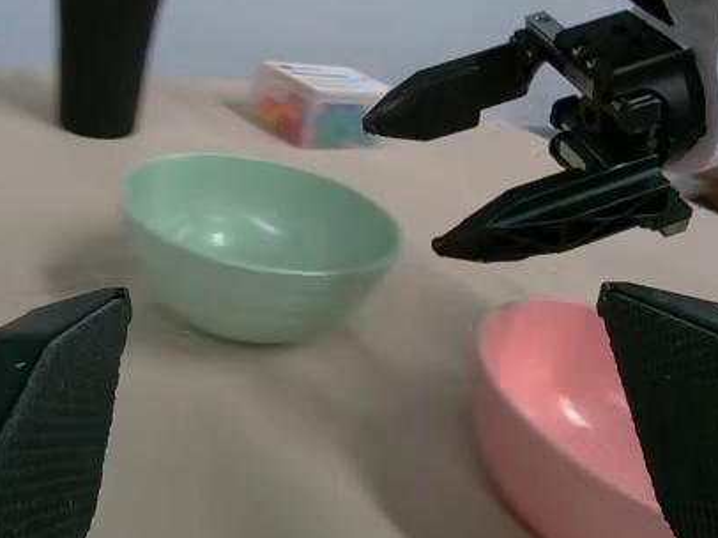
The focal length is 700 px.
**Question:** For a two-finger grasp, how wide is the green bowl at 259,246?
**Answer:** 4.2 inches

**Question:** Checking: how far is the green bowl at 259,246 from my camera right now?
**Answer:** 14.7 inches

